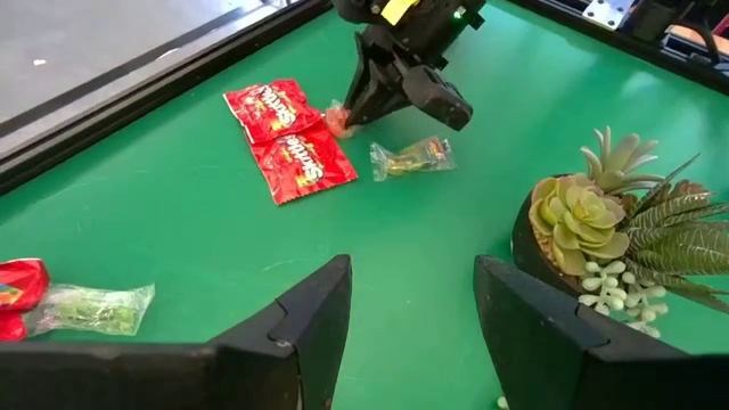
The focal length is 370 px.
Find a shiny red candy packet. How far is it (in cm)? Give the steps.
Position in the image: (271, 112)
Opposite edges: (238, 119), (305, 99)
Size in pixels = sqrt((305 - 238)^2 + (119 - 99)^2) = 70 px
True size: about 6.8 cm
Depth = focal length * true size / size in pixels = 370 * 6.8 / 70 = 35.9 cm
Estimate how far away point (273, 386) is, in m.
0.054
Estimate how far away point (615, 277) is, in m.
0.227
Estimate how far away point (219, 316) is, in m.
0.246
